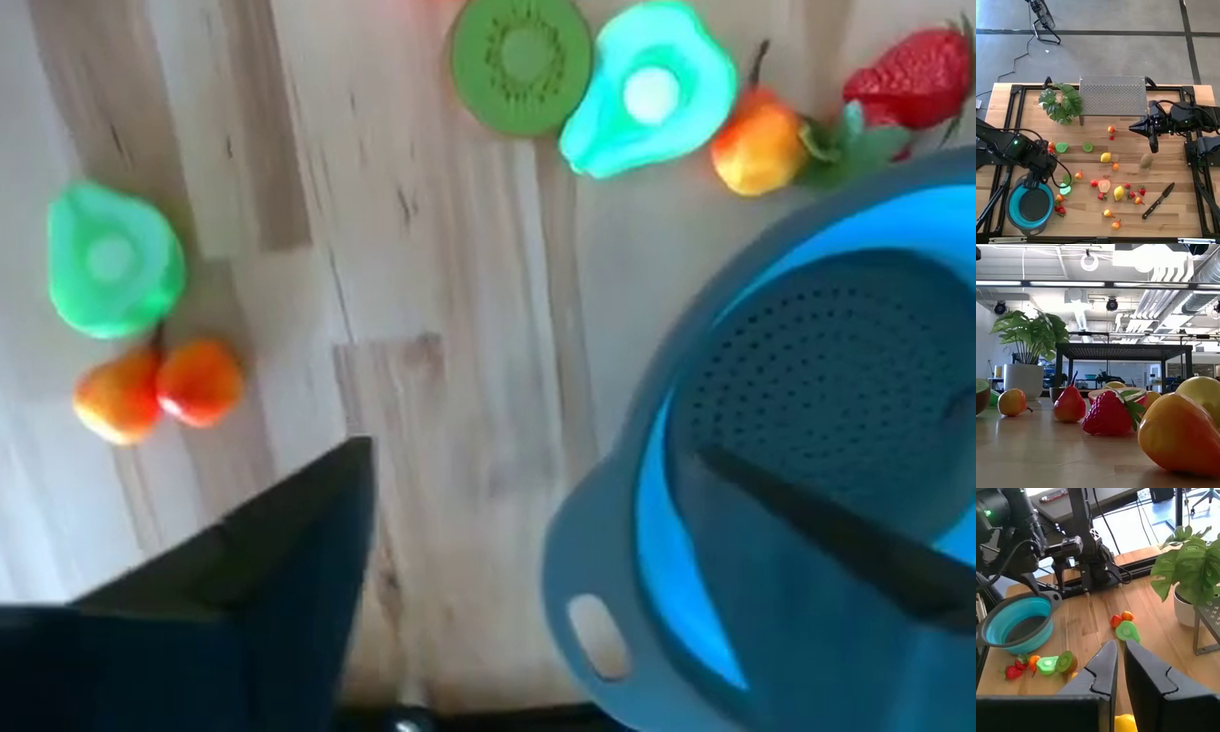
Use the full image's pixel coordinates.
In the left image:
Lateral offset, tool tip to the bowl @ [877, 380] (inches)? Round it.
My estimate is 6 in right.
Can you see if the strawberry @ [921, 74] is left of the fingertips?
no
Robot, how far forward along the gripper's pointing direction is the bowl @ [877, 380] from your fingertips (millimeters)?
About 150 mm.
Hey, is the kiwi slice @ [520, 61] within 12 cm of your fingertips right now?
no
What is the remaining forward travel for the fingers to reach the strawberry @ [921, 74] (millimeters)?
About 144 mm.
